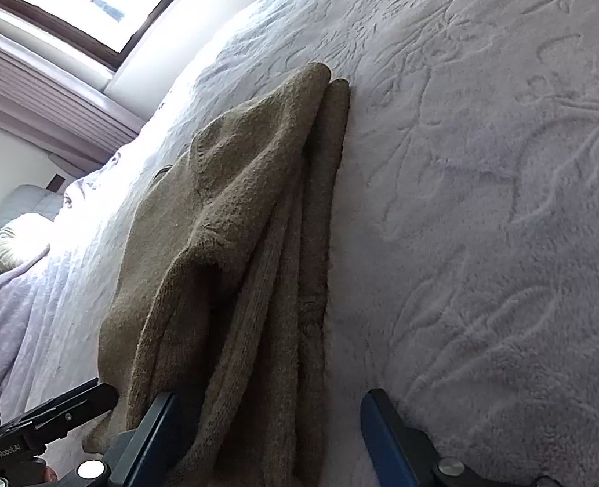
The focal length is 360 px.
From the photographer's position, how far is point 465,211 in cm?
9.8

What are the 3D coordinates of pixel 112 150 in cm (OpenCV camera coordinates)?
(-122.9, -67.7, 211.4)

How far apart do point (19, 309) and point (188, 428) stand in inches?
52.29

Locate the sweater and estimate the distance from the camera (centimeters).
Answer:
(243, 272), 13.4 centimeters

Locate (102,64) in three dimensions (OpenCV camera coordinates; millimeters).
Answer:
(-1225, -1241, 1865)

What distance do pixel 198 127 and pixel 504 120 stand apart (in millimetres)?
440

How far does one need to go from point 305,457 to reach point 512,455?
0.066 meters

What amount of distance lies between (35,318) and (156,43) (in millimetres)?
1596

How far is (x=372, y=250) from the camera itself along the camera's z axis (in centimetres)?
12.1

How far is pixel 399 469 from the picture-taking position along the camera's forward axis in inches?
2.66

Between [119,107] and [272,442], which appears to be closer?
[272,442]

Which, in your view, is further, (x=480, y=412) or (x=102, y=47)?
(x=102, y=47)

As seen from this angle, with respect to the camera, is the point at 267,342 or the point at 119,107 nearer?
the point at 267,342

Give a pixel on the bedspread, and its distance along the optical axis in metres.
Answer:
[538,260], 0.072 metres

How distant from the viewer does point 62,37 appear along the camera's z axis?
5.473 feet

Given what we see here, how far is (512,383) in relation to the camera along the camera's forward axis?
0.068 meters

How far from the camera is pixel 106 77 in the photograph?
1849 millimetres

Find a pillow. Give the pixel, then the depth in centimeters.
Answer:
(17, 243), 129.6 centimeters

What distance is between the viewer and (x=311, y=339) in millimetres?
123

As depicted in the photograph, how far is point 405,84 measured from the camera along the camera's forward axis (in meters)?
0.156
